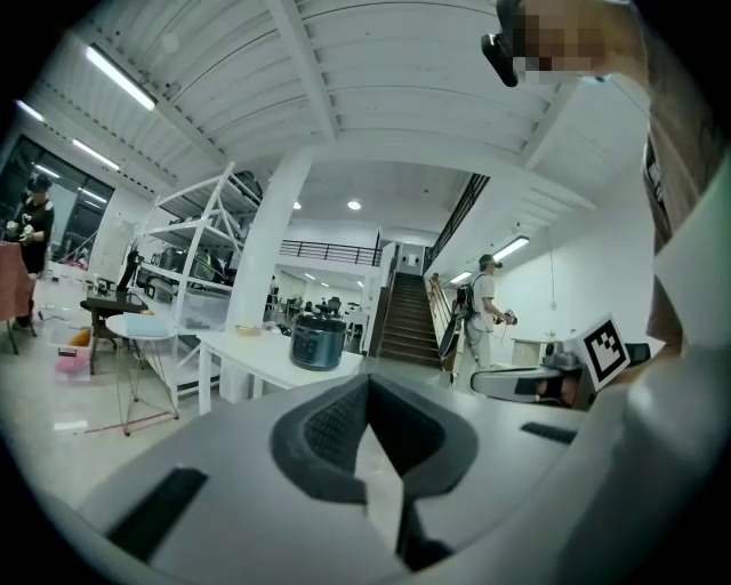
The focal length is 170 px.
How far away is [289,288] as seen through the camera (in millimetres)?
8222

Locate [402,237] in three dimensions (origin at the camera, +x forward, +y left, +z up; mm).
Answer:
(7855, -1715, 2570)

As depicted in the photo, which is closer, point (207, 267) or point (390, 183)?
point (207, 267)

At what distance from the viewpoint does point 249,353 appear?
70.6cm

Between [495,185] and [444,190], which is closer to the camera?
[495,185]

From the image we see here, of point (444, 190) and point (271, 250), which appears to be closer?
point (271, 250)

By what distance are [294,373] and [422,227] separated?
24.640 feet

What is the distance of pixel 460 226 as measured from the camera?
10.209 ft

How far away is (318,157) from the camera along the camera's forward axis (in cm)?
163.0

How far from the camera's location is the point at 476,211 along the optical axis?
94.68 inches

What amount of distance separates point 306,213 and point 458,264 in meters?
7.027

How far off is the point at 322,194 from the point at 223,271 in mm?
6821

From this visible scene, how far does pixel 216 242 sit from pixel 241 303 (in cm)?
81.8

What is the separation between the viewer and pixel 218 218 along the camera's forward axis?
116.0cm

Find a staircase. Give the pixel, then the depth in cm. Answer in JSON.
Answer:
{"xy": [404, 321], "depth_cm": 411.0}

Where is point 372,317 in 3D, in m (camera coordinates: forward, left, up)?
(3.071, -0.118, -0.467)

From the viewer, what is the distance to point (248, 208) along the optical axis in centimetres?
149.7

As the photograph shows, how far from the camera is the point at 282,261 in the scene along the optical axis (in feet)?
24.843
